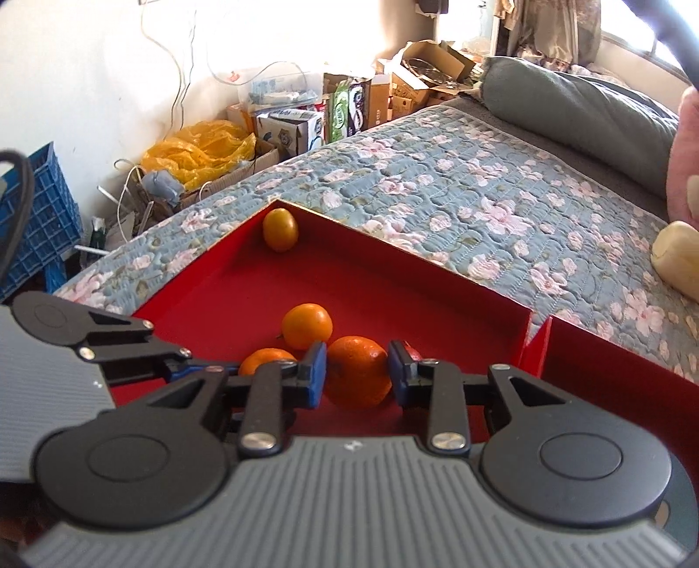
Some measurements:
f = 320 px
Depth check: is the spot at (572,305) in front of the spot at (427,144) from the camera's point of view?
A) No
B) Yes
B
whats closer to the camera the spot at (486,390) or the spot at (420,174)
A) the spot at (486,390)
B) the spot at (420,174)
A
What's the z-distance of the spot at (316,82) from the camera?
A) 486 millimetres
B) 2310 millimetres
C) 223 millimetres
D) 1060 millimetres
D
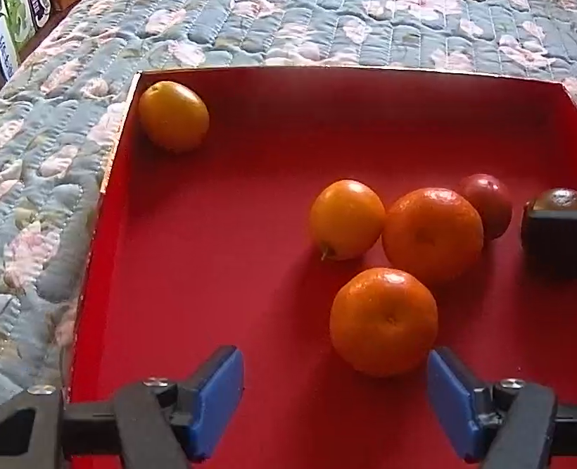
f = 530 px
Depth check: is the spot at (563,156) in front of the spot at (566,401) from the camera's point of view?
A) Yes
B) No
B
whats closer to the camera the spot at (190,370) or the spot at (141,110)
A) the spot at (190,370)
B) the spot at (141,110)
A
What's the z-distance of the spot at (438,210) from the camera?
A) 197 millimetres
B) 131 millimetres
A
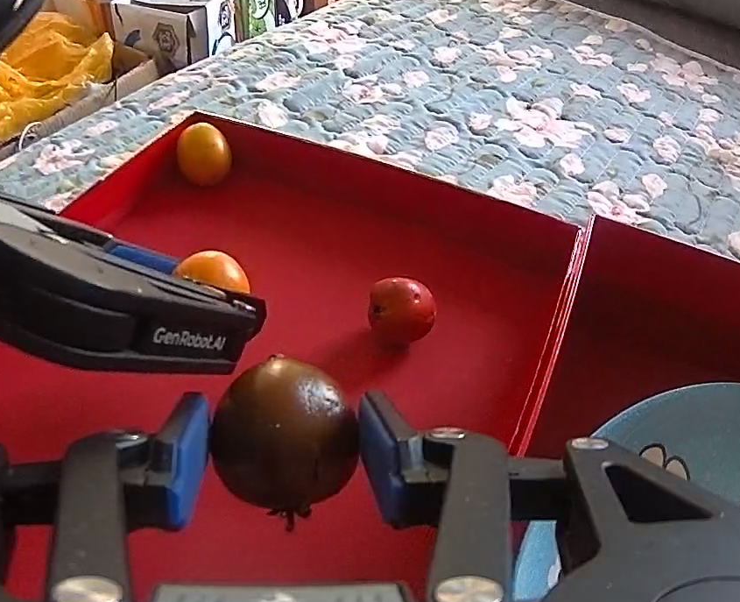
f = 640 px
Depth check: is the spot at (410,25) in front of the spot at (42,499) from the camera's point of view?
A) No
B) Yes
A
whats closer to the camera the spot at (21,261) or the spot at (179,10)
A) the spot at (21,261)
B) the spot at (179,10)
A
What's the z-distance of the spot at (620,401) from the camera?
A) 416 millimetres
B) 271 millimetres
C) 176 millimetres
B
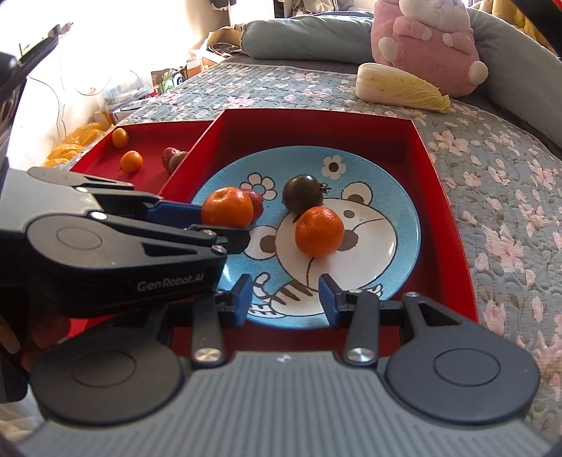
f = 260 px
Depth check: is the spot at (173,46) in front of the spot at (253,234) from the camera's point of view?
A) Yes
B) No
B
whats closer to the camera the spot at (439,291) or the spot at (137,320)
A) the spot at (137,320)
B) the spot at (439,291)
A
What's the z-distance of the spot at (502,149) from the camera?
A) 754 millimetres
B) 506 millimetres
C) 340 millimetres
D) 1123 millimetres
C
